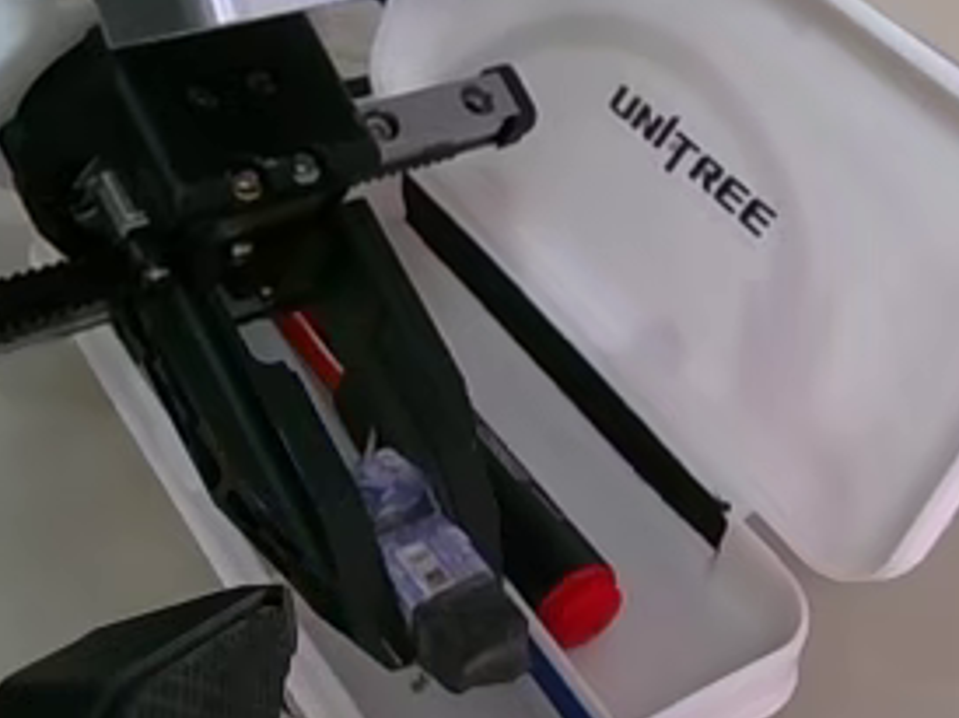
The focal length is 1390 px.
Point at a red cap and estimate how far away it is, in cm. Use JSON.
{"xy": [579, 611], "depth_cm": 25.3}
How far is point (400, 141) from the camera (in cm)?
22.7
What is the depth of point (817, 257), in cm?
26.0
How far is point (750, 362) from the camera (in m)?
0.27
